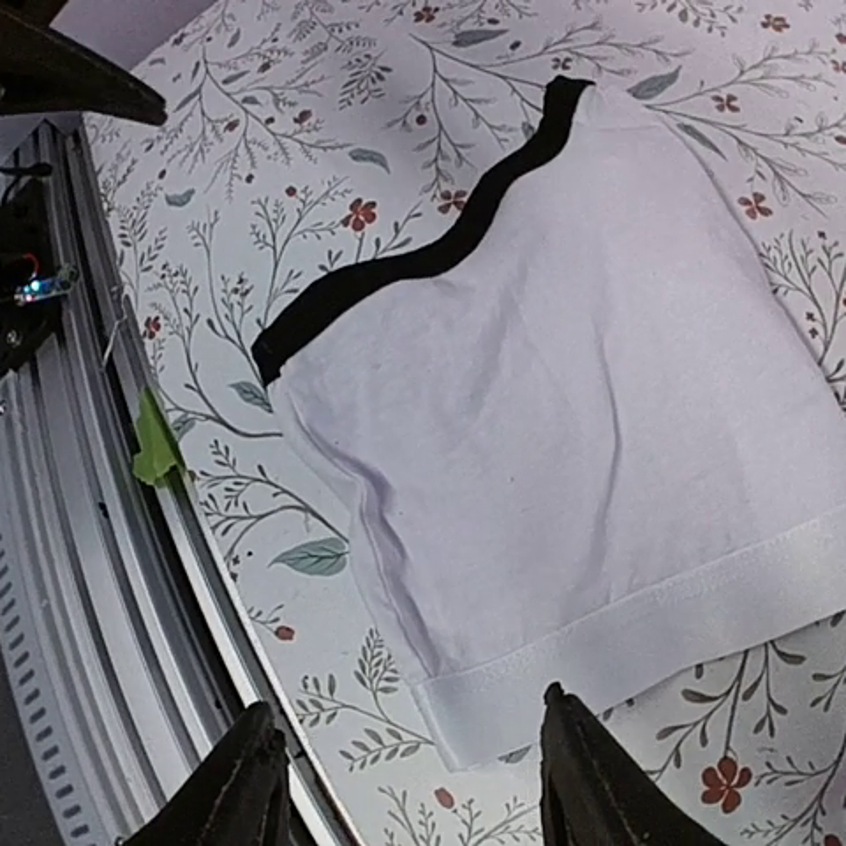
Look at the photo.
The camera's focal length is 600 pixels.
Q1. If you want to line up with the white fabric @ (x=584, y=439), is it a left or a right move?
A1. right

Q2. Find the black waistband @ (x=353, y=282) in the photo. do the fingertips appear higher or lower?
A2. lower

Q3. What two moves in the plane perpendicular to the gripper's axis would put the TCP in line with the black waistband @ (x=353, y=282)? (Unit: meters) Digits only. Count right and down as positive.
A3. (-0.020, -0.039)

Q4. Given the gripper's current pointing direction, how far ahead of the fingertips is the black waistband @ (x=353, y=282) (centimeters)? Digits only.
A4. 16.1

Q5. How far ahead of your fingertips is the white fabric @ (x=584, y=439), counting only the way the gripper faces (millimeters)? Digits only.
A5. 117

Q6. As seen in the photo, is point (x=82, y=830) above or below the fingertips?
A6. below

